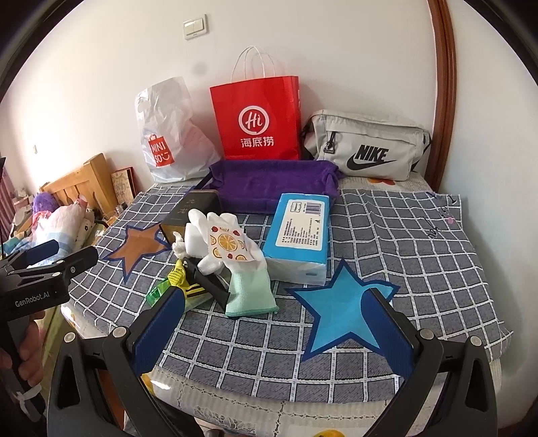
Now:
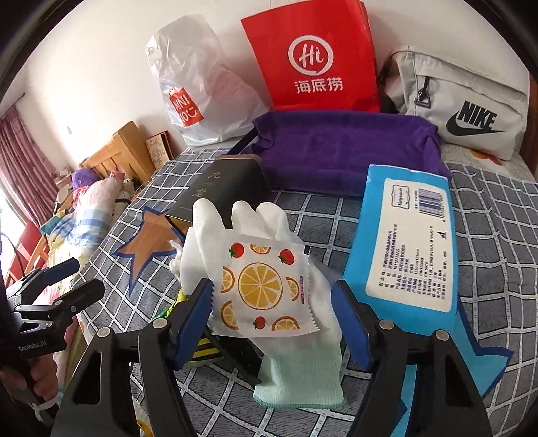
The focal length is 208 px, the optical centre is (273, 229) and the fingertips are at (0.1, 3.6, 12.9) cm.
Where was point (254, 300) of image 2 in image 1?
[226, 247]
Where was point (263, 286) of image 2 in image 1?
[228, 242]
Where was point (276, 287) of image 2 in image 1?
[234, 243]
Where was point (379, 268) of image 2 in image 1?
[281, 235]
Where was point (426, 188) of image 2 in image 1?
[312, 201]
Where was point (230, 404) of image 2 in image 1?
[210, 331]
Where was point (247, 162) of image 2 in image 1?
[210, 194]
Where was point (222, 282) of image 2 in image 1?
[211, 241]
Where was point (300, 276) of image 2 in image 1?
[243, 240]
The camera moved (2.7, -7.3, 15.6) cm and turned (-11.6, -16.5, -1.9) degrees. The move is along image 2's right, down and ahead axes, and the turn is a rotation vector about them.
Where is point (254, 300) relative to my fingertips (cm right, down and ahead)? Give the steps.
Same point in image 1: (226, 247)
Lens distortion: small
Without the rotation = (226, 247) rotated by (11.6, 16.5, 1.9) degrees = (287, 204)
Disparity in y = 204 - 300 = -96 px
Pixels from centre = 204 - 229 = -25 px
Depth = (focal length * move down - pixels from centre * move ahead) / disparity = (208 * (-7.3) - (-25) * 15.6) / (-96) = (-1518.4 - (-390)) / (-96) = -1128.4 / (-96) = 11.8 cm
Right of the camera: about -1.1 cm
Down from the camera: about 4.2 cm
From the fingertips = (right, down, depth) - fingertips = (-1.1, 4.2, 11.8) - (0.1, 3.6, 12.9) = (-1.2, 0.6, -1.1) cm
Would closing now pinch that exact spot? yes
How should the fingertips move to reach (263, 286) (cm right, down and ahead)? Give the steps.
Same point in image 1: (228, 242)
Lens distortion: small
Without the rotation = (228, 242) rotated by (11.6, 16.5, 1.9) degrees = (289, 199)
Disparity in y = 199 - 286 = -87 px
Pixels from centre = 199 - 229 = -30 px
Depth = (focal length * move down - pixels from centre * move ahead) / disparity = (208 * (-7.3) - (-30) * 15.6) / (-87) = (-1518.4 - (-468)) / (-87) = -1050.4 / (-87) = 12.1 cm
Right of the camera = (x - centre x) * depth / focal length = (263 - 273) * 12.1 / 208 = -0.6 cm
Down from the camera = (y - centre y) * depth / focal length = (286 - 229) * 12.1 / 208 = 3.3 cm
From the fingertips = (right, down, depth) - fingertips = (-0.6, 3.3, 12.1) - (0.1, 3.6, 12.9) = (-0.7, -0.3, -0.8) cm
Would closing now pinch that exact spot? yes
